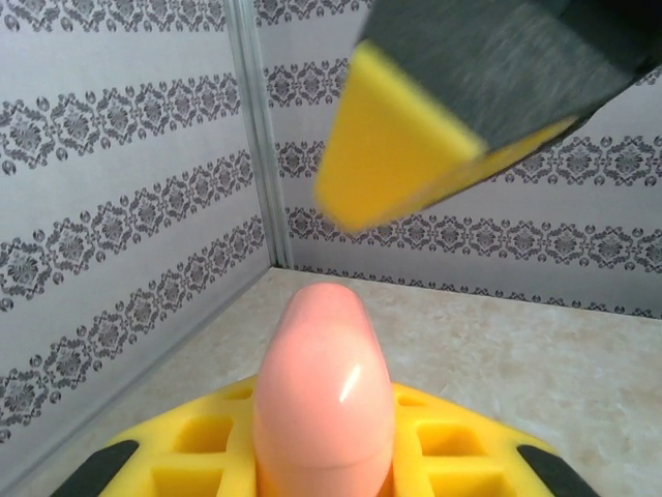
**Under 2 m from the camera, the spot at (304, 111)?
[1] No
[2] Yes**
2

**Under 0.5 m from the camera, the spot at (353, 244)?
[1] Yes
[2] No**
2

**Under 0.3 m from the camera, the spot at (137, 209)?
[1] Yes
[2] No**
2

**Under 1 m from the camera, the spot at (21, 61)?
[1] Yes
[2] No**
1

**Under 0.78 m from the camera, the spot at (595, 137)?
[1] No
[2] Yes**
2

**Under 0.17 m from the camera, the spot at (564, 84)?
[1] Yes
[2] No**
1

